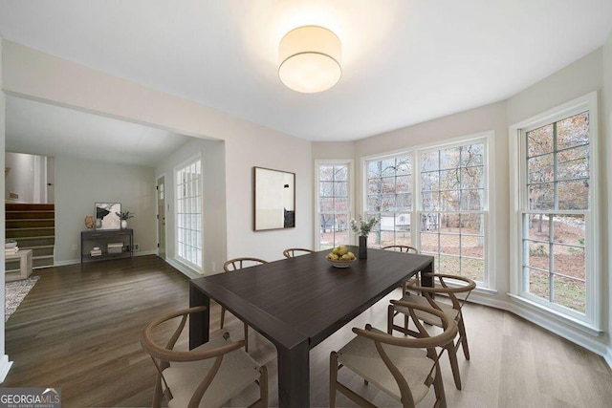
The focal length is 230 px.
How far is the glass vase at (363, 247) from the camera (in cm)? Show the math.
Edges: (362, 235), (362, 259)
Physical size ≈ 25.2 cm
Size in pixels = 259 − 235 = 24 px
Distance = focal length × physical size / size in pixels = 230 × 25.2 / 24 = 241.5 cm
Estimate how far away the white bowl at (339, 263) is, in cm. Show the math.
Edges: (326, 260), (354, 261)
Physical size ≈ 23.3 cm
Size in pixels = √((354 − 326)² + (261 − 260)²) = 28 px
Distance = focal length × physical size / size in pixels = 230 × 23.3 / 28 = 191.4 cm
